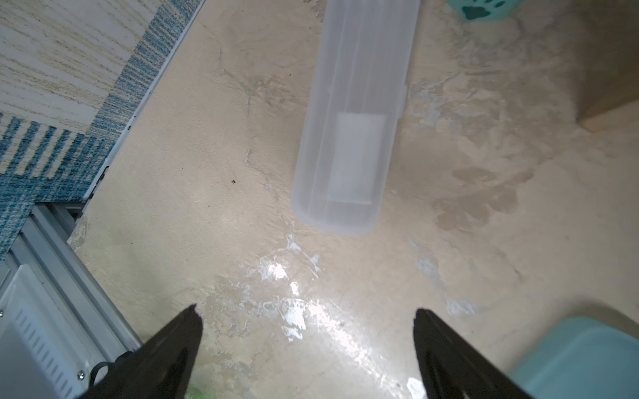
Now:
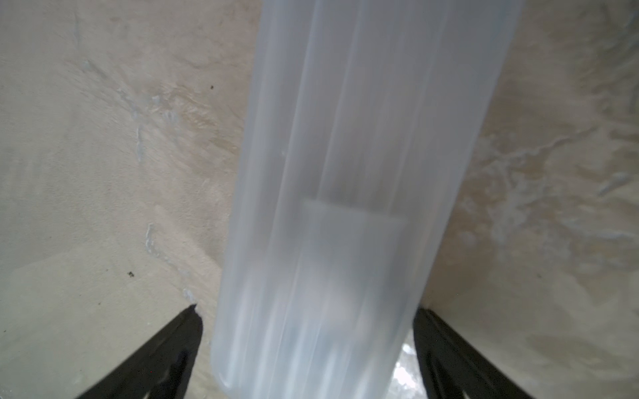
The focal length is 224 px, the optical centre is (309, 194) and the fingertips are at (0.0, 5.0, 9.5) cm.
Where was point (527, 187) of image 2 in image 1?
[438, 99]
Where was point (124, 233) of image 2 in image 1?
[232, 157]
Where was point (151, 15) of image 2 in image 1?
[261, 47]
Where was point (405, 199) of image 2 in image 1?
[381, 105]
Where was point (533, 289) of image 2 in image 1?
[450, 146]
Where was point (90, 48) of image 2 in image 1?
[226, 64]
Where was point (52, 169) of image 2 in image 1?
[192, 127]
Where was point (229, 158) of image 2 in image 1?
[297, 106]
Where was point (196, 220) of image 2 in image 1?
[277, 142]
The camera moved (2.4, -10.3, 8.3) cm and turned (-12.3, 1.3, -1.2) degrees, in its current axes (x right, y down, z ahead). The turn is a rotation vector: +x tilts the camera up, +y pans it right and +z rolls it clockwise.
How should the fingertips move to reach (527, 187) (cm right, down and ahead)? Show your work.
In image 1: (438, 99)
Lens distortion: small, but non-square pixels can throw off triangulation
Estimated depth ≈ 8.0 cm
Right of the camera = (x − centre x) × depth ÷ focal length = (527 − 309) × 8.0 ÷ 224 = 7.8 cm
Down from the camera = (y − centre y) × depth ÷ focal length = (187 − 194) × 8.0 ÷ 224 = -0.2 cm
Offset = (right, down, depth) − fingertips = (7.8, -0.2, 8.0) − (0.0, 5.0, 9.5) = (7.8, -5.2, -1.5) cm
Would the fingertips close on that exact spot? no
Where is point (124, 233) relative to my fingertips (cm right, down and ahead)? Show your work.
In image 1: (232, 157)
Lens distortion: small
Corrected for the turn = (232, 157) rotated by (12.3, -1.3, 1.2) degrees = (223, 103)
Shift in y = 103 − 233 = -130 px
Pixels from centre = 103 − 194 = -91 px
Depth = (focal length × move down − pixels from centre × move ahead) ÷ shift = (224 × (-10.3) − (-91) × 8.3) ÷ (-130) = (-2307.2 − (-755.3)) ÷ (-130) = -1551.9 ÷ (-130) = 11.9 cm
Right of the camera = (x − centre x) × depth ÷ focal length = (124 − 309) × 11.9 ÷ 224 = -9.8 cm
Down from the camera = (y − centre y) × depth ÷ focal length = (233 − 194) × 11.9 ÷ 224 = 2.1 cm
Offset = (right, down, depth) − fingertips = (-9.8, 2.1, 11.9) − (0.0, 5.0, 9.5) = (-9.8, -2.9, 2.4) cm
Would the fingertips close on that exact spot? no
